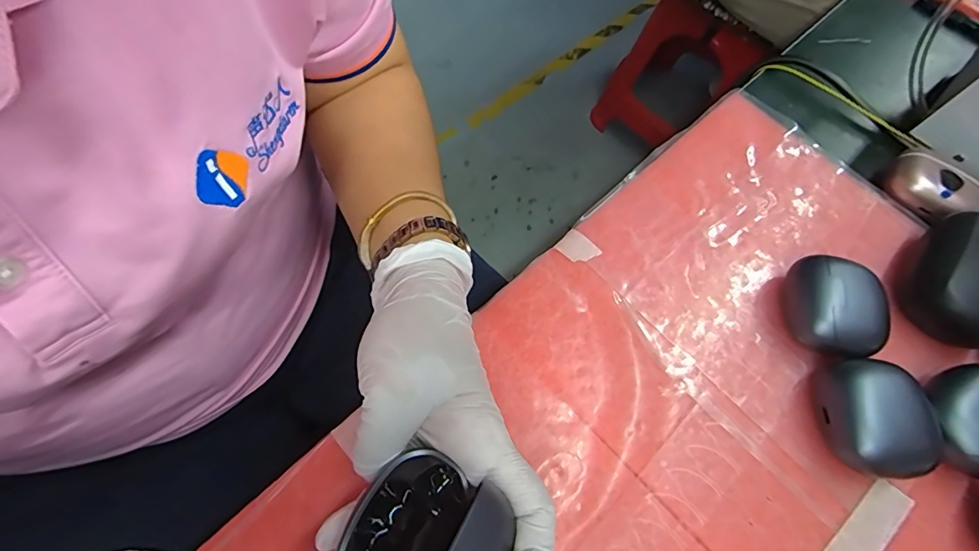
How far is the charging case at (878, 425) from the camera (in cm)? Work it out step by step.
Opposite edges: (818, 419), (937, 420)
Real size: about 6.2 cm
Size in the image = sqrt((937 - 818)^2 + (420 - 419)^2) = 119 px
Focal length: about 480 px
Distance = focal length * real size / size in the image = 480 * 6.2 / 119 = 25.0 cm
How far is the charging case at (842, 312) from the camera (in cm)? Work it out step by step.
Opposite edges: (782, 305), (888, 305)
Real size: about 6.0 cm
Size in the image = 888 - 782 = 106 px
Distance = focal length * real size / size in the image = 480 * 6.0 / 106 = 27.2 cm
